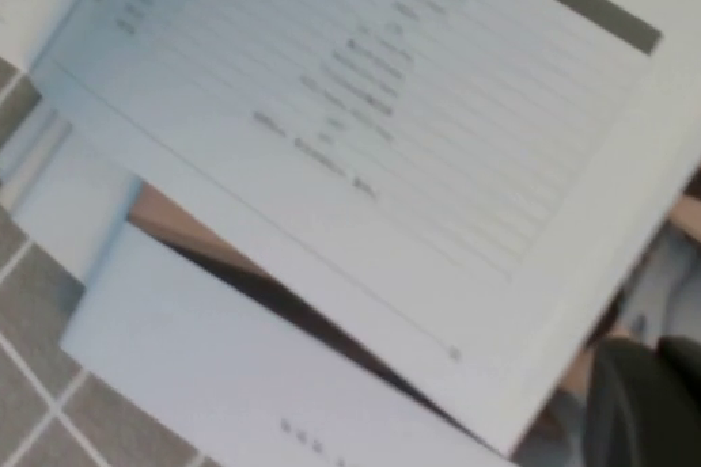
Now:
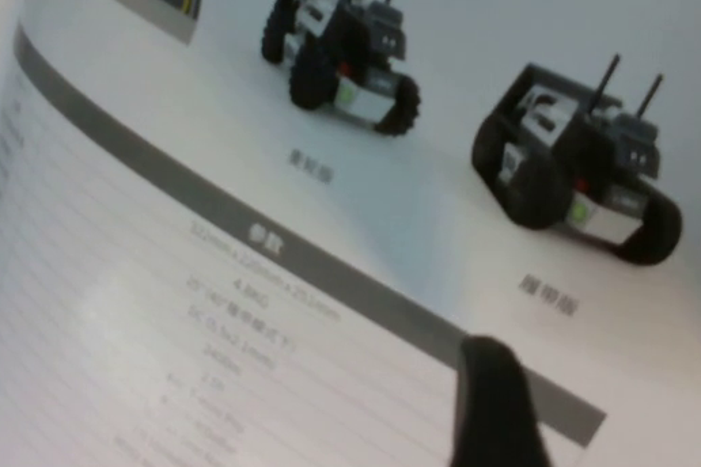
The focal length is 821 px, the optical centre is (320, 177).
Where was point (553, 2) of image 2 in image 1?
out of view
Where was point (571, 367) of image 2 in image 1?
[643, 1]
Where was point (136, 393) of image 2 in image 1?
[326, 40]
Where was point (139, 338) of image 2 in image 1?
[335, 1]
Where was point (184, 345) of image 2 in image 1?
[375, 3]
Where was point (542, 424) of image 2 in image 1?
[624, 35]
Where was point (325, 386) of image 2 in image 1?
[482, 23]
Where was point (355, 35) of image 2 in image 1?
out of view
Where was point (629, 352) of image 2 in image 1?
out of view
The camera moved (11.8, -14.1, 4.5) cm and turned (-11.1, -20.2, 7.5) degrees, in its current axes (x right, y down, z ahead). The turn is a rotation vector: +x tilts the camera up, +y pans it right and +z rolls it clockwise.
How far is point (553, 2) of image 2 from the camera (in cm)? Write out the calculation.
In image 1: out of view, so can't triangulate
Depth ≈ 12.8 cm
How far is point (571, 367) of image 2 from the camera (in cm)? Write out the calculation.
In image 1: (643, 1)
Lens distortion: small
Corrected for the turn = (643, 1) rotated by (11.1, 20.2, -7.5) degrees = (1048, -325)
Shift in y = -325 − 367 = -692 px
Pixels from centre = -325 − 177 = -502 px
Depth = (focal length × move down − pixels from centre × move ahead) / shift = (821 × (-14.1) − (-502) × 4.5) / (-692) = (-11576.1 − (-2259)) / (-692) = -9317.1 / (-692) = 13.5 cm
